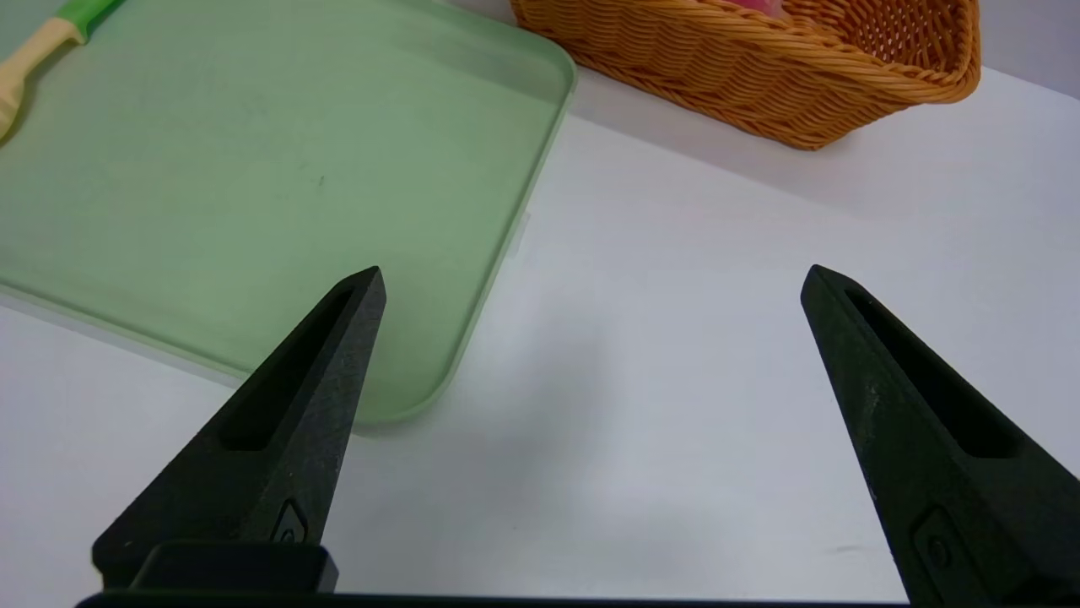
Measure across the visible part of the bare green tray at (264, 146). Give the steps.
True size ≈ 26.9 cm
Opposite edges: (42, 78), (504, 250)
Size in pixels = √((504 - 42)² + (250 - 78)²) = 493 px
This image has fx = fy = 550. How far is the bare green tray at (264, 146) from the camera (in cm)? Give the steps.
Distance = focal length × true size / size in pixels = 550 × 26.9 / 493 = 30.0 cm
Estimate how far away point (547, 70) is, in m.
0.355
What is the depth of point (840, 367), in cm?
10.4
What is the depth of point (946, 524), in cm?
7.3
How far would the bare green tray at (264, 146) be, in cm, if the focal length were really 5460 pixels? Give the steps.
Distance = focal length × true size / size in pixels = 5460 × 26.9 / 493 = 297.9 cm
